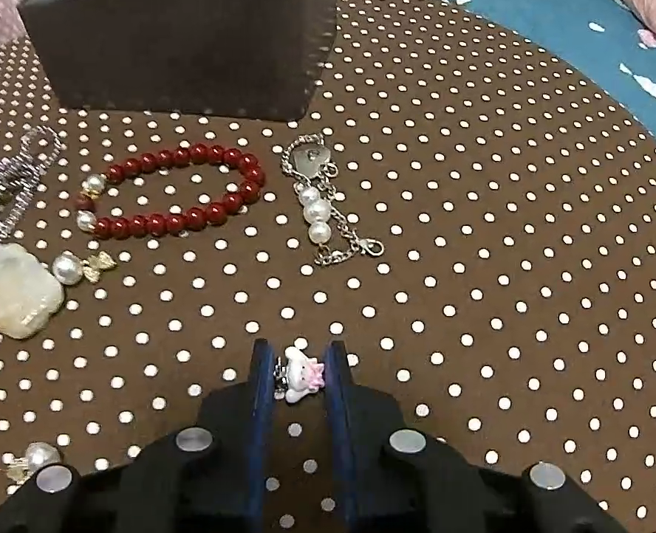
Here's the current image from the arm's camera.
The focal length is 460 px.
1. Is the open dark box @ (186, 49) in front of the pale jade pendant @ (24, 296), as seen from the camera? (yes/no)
no
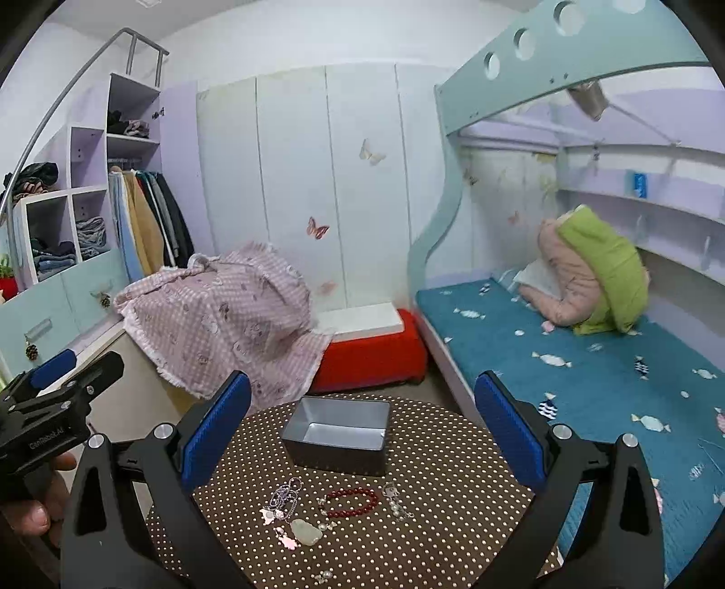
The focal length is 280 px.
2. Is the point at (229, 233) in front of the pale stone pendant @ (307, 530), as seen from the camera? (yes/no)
no
